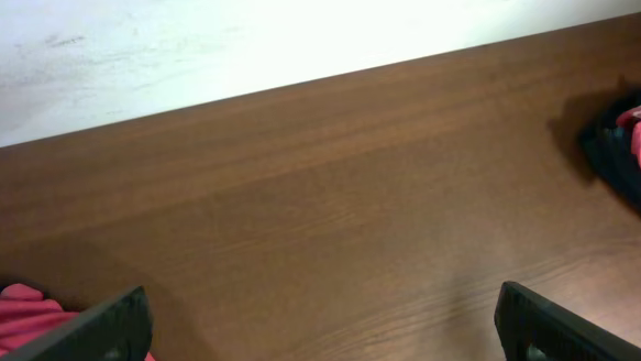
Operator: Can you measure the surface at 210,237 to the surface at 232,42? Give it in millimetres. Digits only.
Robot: 263
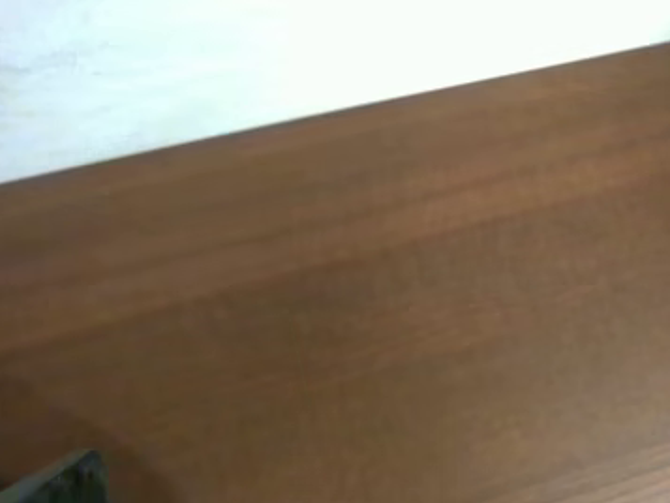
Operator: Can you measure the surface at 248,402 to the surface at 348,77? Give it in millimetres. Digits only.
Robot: 297
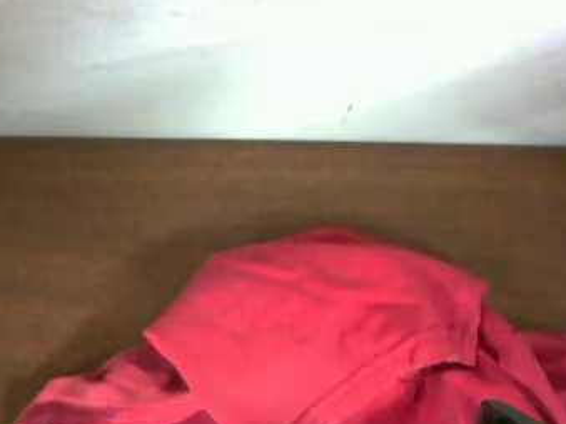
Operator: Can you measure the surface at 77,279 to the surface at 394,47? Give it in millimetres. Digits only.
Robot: 217
